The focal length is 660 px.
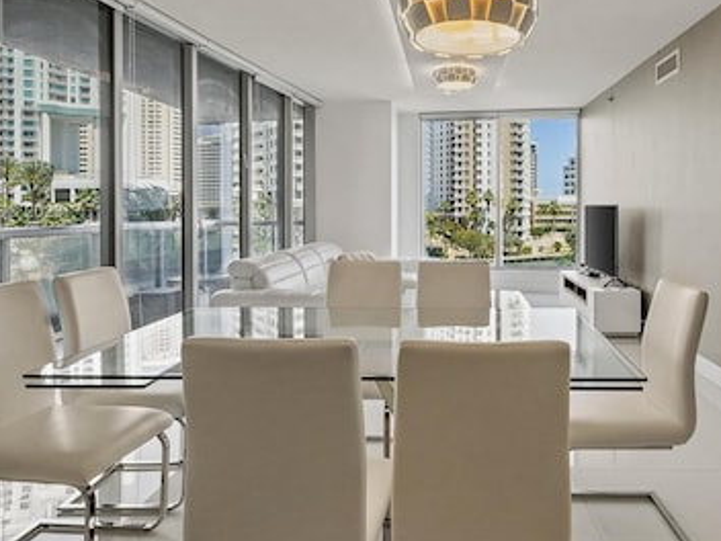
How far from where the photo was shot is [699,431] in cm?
345

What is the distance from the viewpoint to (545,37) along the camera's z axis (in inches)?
196

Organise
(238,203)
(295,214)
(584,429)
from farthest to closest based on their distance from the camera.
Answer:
(295,214)
(238,203)
(584,429)

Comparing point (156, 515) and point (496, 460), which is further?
point (156, 515)

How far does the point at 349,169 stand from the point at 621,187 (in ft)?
11.0

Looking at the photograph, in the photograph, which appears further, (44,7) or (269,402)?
(44,7)

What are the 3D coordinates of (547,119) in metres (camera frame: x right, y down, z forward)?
(2.59, -2.08, 8.79)

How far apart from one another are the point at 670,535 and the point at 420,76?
17.2ft

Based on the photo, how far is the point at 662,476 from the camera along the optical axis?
2916mm

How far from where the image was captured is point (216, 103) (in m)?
5.97

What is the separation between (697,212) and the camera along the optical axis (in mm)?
4487

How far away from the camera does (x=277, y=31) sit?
507 centimetres

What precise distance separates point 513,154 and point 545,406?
7.82 meters

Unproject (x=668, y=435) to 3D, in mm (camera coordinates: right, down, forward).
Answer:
(1045, 559, 2179)

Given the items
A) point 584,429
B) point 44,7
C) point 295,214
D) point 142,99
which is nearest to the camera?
point 584,429

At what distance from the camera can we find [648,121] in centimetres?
563

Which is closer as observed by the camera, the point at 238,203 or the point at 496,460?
the point at 496,460

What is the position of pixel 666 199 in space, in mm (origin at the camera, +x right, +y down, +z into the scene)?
(2545, -581, 5204)

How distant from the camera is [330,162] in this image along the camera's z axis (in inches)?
330

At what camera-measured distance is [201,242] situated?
18.4 ft

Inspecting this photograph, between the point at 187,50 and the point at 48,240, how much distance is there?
219 cm

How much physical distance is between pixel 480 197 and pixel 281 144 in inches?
115

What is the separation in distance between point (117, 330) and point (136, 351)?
83 cm
